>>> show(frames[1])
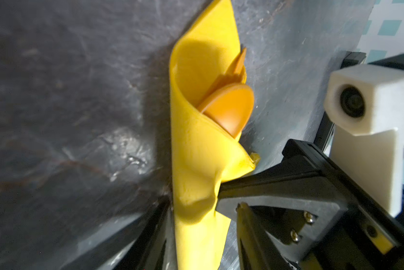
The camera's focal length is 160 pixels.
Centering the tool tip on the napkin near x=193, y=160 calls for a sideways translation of 0.004 m to the left.
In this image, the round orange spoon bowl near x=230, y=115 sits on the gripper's right.
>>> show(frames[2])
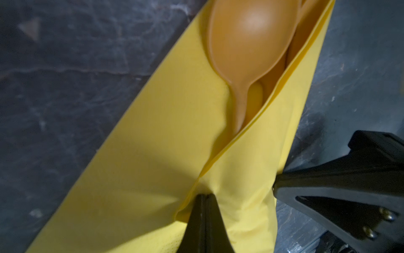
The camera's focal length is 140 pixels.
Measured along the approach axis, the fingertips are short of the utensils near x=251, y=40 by 0.010 m.
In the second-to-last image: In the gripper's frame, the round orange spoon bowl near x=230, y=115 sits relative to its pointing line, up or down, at 0.052 m up.
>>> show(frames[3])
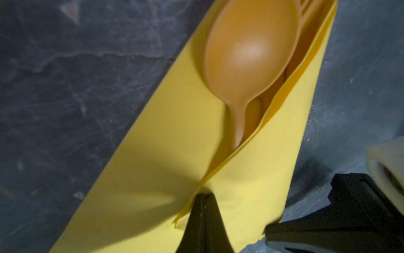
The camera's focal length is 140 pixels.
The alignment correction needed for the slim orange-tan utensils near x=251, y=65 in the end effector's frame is 0.022 m to the right and 0.080 m up.
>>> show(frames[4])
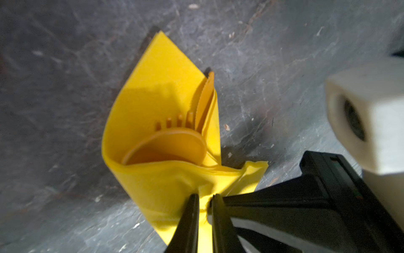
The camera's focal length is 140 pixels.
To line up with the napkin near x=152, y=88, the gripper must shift left.
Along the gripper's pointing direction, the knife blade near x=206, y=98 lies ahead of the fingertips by 0.016 m.
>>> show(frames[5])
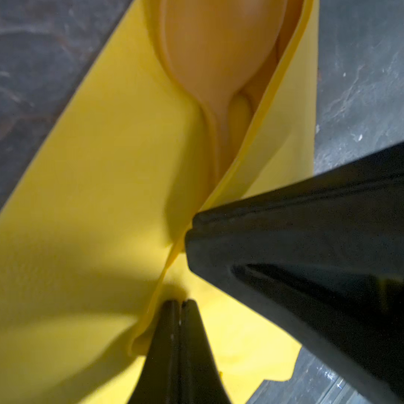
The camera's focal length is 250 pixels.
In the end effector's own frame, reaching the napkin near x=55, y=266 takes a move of 0.033 m to the left, 0.035 m up and 0.010 m back.
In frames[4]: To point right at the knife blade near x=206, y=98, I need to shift 0.002 m to the right and 0.063 m up.
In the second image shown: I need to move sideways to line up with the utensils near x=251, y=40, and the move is 0.022 m to the right.
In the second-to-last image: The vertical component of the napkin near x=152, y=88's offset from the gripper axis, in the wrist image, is 0.071 m up.
